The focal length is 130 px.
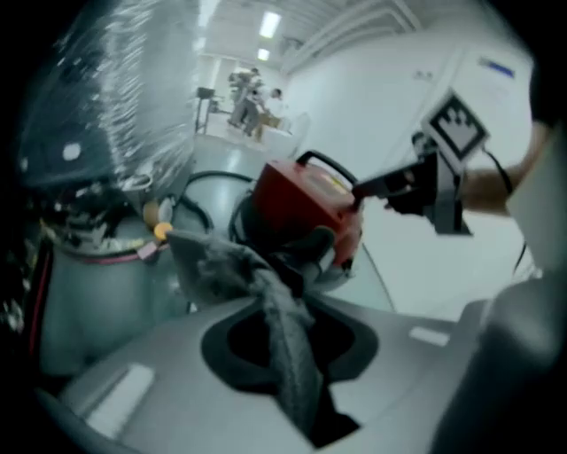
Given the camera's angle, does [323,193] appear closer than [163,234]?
Yes

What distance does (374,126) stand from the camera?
941 millimetres

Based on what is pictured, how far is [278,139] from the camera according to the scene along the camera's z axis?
89.75 inches

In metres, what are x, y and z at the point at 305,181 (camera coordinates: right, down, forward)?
(0.028, -0.062, 0.173)

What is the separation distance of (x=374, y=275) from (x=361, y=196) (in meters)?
0.857

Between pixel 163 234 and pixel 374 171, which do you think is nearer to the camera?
pixel 163 234

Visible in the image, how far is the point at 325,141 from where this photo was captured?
1.649m

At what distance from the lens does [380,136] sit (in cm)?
88.9

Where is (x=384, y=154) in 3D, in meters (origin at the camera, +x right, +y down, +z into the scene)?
(0.816, -0.597, 0.866)

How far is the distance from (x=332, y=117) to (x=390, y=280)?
6.834ft

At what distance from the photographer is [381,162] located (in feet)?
2.924

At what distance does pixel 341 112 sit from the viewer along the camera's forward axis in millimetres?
1354

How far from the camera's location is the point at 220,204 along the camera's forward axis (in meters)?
0.665

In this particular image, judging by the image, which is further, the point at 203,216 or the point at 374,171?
the point at 374,171

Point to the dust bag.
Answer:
(266, 301)

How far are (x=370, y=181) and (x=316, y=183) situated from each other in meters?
0.076

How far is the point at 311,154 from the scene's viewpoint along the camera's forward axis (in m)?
0.210

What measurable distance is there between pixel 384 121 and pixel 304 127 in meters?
1.761
